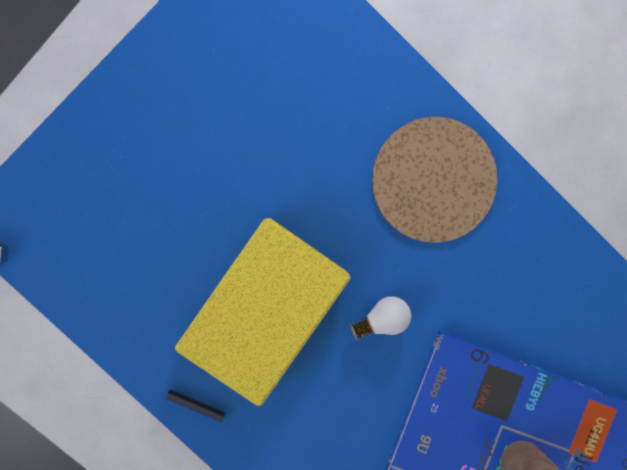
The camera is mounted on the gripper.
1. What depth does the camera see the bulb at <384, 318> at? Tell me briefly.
I'd say 38.6 centimetres.
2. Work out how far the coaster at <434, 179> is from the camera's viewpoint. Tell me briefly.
The camera is 40.5 centimetres from the coaster at <434, 179>.
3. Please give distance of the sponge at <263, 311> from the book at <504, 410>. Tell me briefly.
Estimated: 19.6 centimetres.
